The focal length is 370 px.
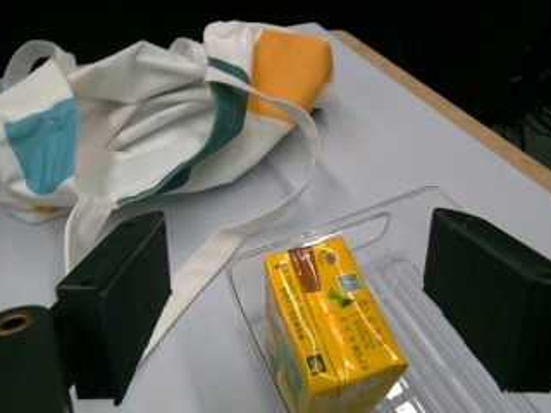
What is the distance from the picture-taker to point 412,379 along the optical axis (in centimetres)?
24.7

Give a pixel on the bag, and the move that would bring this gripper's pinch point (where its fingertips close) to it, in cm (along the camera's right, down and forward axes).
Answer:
(160, 110), offset (-13.9, -12.0, 31.9)

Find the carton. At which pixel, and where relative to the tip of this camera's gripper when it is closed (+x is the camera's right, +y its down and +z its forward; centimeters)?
(328, 331), offset (1.5, 4.1, 3.6)

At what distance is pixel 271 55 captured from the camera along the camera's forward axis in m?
0.40

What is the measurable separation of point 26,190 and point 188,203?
5.16 inches

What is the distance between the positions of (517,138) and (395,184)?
1.43 meters

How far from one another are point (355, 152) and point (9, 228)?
34.5cm

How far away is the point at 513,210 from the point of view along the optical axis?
1.152 ft

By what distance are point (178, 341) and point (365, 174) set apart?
0.24 meters

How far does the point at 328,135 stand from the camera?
428 millimetres

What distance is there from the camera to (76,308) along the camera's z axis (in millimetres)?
63

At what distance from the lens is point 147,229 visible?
85 millimetres

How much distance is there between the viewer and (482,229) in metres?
0.09

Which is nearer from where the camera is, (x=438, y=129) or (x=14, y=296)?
(x=14, y=296)

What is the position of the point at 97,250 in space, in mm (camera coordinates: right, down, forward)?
(-37, 9, 76)

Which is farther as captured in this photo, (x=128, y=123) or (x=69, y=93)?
(x=128, y=123)

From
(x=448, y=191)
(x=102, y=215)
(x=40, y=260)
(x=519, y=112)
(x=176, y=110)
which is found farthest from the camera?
(x=519, y=112)

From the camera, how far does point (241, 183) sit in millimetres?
372

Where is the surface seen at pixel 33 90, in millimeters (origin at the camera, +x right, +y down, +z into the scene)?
(-214, -103, 322)
